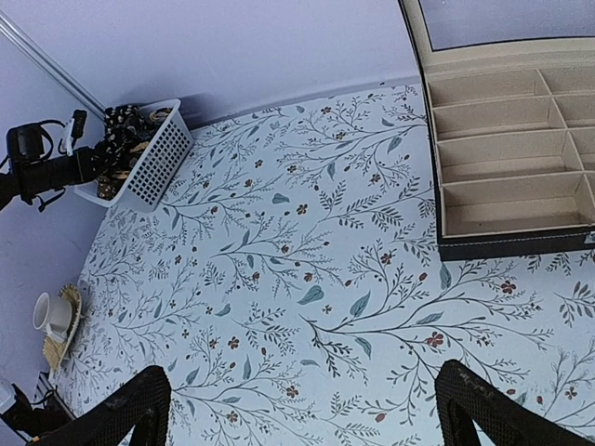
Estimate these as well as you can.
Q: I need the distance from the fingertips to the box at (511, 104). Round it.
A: Roughly 39 cm.
